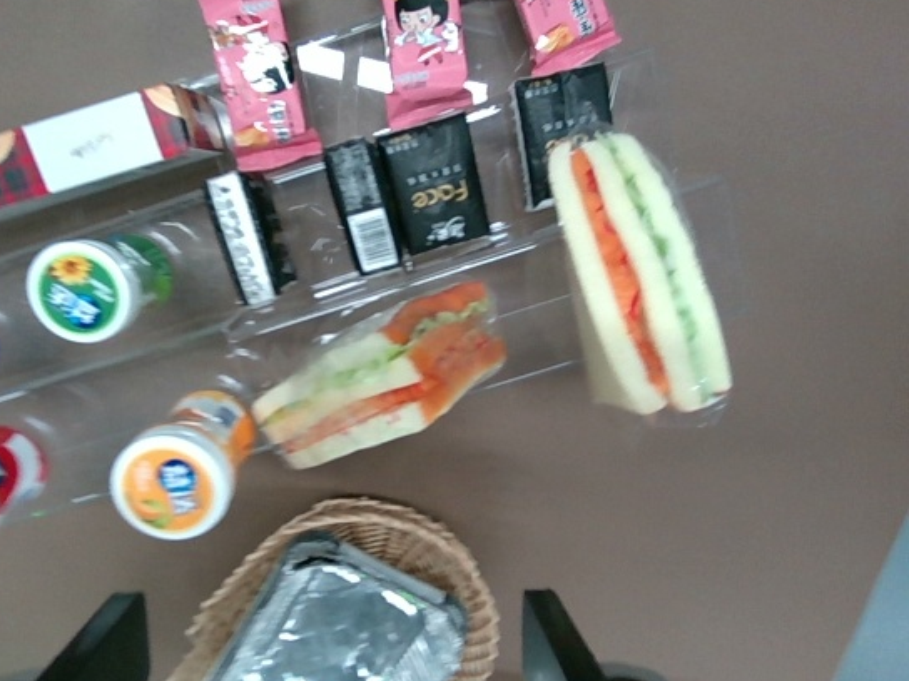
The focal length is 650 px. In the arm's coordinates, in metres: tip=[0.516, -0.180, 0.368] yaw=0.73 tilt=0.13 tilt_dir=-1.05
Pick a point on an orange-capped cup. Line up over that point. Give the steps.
Orange-capped cup: pixel (172, 483)
Where the gripper would land: (369, 416)
Error right in the picture ≈ -0.094 m
Error up in the picture ≈ -0.033 m
Picture right, in the arm's axes = (cos(yaw), sin(yaw)) = (cos(0.73), sin(0.73)) = (0.745, 0.667)
Picture up, in the arm's axes = (-sin(yaw), cos(yaw)) = (-0.667, 0.745)
Move = error right × picture right + error up × picture up = -0.094 × (0.745, 0.667) + (-0.033) × (-0.667, 0.745) = (-0.048, -0.087) m
Target = tip + move = (0.516, -0.180) + (-0.048, -0.087) = (0.468, -0.267) m
Distance to move = √((-0.048)² + (-0.087)²) = 0.099 m
Lined up before the move (within 0.02 m)? 0.099 ≥ 0.02, so no
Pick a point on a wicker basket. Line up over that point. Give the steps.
Wicker basket: pixel (340, 524)
Where the gripper would land: (369, 416)
Error right in the picture ≈ -0.036 m
Error up in the picture ≈ -0.151 m
Picture right, in the arm's axes = (cos(yaw), sin(yaw)) = (cos(0.73), sin(0.73)) = (0.745, 0.667)
Picture up, in the arm's axes = (-sin(yaw), cos(yaw)) = (-0.667, 0.745)
Move = error right × picture right + error up × picture up = -0.036 × (0.745, 0.667) + (-0.151) × (-0.667, 0.745) = (0.074, -0.137) m
Target = tip + move = (0.516, -0.180) + (0.074, -0.137) = (0.590, -0.317) m
Distance to move = √(0.074² + (-0.137)²) = 0.156 m
Lined up before the move (within 0.02 m)? 0.156 ≥ 0.02, so no
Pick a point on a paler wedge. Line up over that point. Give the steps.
Paler wedge: pixel (647, 276)
Where the gripper would land: (369, 416)
Error right in the picture ≈ 0.127 m
Error up in the picture ≈ 0.058 m
Picture right, in the arm's axes = (cos(yaw), sin(yaw)) = (cos(0.73), sin(0.73)) = (0.745, 0.667)
Picture up, in the arm's axes = (-sin(yaw), cos(yaw)) = (-0.667, 0.745)
Move = error right × picture right + error up × picture up = 0.127 × (0.745, 0.667) + 0.058 × (-0.667, 0.745) = (0.056, 0.128) m
Target = tip + move = (0.516, -0.180) + (0.056, 0.128) = (0.572, -0.052) m
Distance to move = √(0.056² + 0.128²) = 0.140 m
Lined up before the move (within 0.02 m)? 0.140 ≥ 0.02, so no
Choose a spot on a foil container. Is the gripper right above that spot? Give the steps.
Foil container: pixel (326, 675)
Where the gripper would land: (369, 416)
Error right in the picture ≈ -0.049 m
Error up in the picture ≈ -0.271 m
Picture right, in the arm's axes = (cos(yaw), sin(yaw)) = (cos(0.73), sin(0.73)) = (0.745, 0.667)
Picture up, in the arm's axes = (-sin(yaw), cos(yaw)) = (-0.667, 0.745)
Move = error right × picture right + error up × picture up = -0.049 × (0.745, 0.667) + (-0.271) × (-0.667, 0.745) = (0.144, -0.235) m
Target = tip + move = (0.516, -0.180) + (0.144, -0.235) = (0.660, -0.415) m
Distance to move = √(0.144² + (-0.235)²) = 0.276 m
Lined up (within 0.02 m)? 0.276 ≥ 0.02, so no
